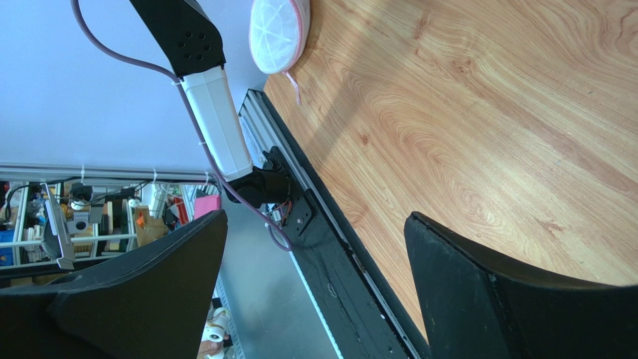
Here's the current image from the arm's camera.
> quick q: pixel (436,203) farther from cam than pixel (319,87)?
No
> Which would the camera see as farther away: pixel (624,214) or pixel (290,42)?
Pixel (290,42)
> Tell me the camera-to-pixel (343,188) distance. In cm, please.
Around 52.7 centimetres
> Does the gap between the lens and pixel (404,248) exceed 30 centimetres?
Yes
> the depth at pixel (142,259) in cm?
Around 8.8 centimetres
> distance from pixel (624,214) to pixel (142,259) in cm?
Around 34.4 centimetres
